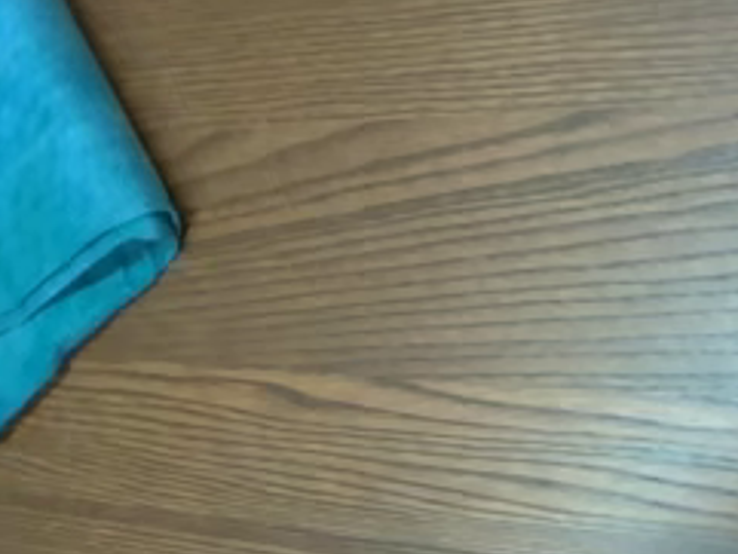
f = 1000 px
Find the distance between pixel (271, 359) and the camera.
roughly 478 mm
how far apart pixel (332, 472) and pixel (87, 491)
roughly 142 mm
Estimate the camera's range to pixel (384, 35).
roughly 478 mm
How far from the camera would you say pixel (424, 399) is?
roughly 444 mm
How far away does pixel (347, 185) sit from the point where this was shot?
roughly 475 mm
